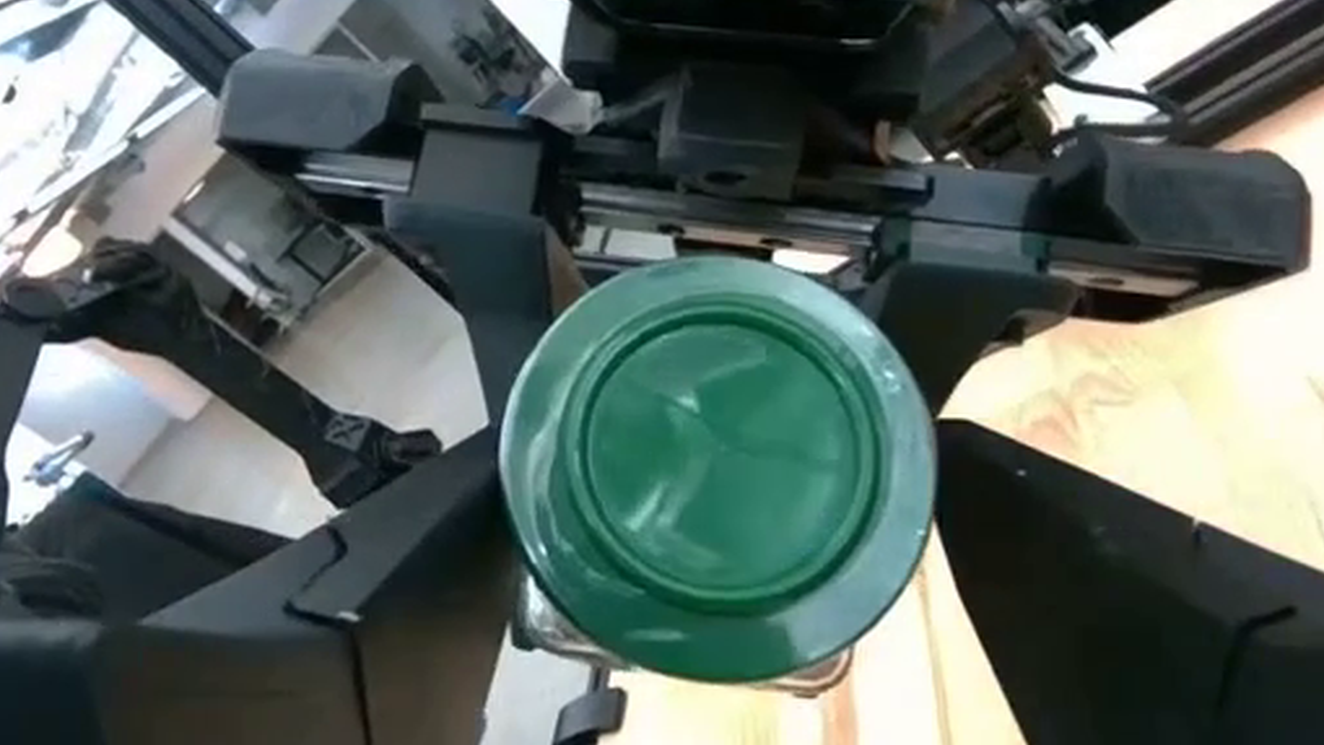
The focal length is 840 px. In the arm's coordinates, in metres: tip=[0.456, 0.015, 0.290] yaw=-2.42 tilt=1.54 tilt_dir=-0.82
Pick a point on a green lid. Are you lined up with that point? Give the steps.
Green lid: pixel (715, 468)
Going straight down, the gripper lands: below the picture
Gap right in the picture ≈ 0.007 m
Gap up in the picture ≈ -0.025 m, ignoring height (the point only appears above the landing spot because of the viewpoint)
Picture right, in the arm's axes = (cos(yaw), sin(yaw)) = (cos(-2.42), sin(-2.42)) = (-0.751, -0.661)
Picture up, in the arm's axes = (-sin(yaw), cos(yaw)) = (0.661, -0.751)
Move = gap right × picture right + gap up × picture up = 0.007 × (-0.751, -0.661) + (-0.025) × (0.661, -0.751) = (-0.022, 0.014) m
New position = tip + move = (0.456, 0.015) + (-0.022, 0.014) = (0.434, 0.029) m
Length of the move = √((-0.022)² + 0.014²) = 0.026 m
Lined up (within 0.02 m)? 0.026 ≥ 0.02, so no
